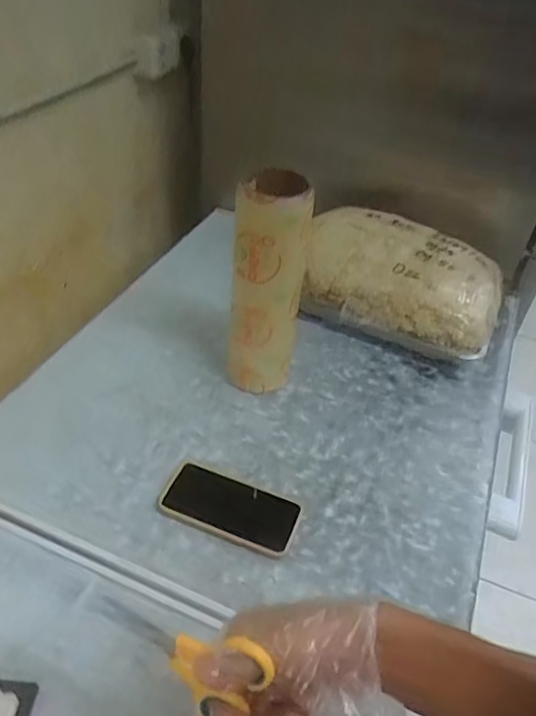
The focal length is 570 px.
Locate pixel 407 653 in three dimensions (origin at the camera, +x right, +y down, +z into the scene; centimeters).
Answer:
(9.0, 19.1, 36.6)

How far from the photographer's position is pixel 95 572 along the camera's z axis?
0.626 meters

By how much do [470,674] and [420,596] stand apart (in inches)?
11.22

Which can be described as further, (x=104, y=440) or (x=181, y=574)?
(x=104, y=440)

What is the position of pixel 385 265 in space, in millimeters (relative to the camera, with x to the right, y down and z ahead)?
(198, -156, 952)

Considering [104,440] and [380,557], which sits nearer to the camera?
[380,557]

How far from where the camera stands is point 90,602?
0.602m

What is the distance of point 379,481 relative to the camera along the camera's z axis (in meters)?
0.749

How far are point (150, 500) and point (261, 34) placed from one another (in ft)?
2.756

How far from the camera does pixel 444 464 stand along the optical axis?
0.792m

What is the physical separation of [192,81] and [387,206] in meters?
0.534

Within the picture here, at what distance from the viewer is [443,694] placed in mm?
364

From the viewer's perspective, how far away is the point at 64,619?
0.587 meters

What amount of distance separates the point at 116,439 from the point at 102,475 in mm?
61

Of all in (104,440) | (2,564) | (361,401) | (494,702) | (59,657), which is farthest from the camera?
(361,401)

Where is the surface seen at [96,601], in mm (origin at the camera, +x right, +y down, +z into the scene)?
(-183, 259, 604)

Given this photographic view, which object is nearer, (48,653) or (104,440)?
(48,653)

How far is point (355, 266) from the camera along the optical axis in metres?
0.946

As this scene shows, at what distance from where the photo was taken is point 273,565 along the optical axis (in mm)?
644

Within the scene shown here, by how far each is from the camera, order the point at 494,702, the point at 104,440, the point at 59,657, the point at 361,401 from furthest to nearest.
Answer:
the point at 361,401 → the point at 104,440 → the point at 59,657 → the point at 494,702

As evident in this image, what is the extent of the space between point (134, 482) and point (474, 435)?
0.499 m

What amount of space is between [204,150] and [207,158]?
0.074 feet

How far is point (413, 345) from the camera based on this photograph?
0.917 m
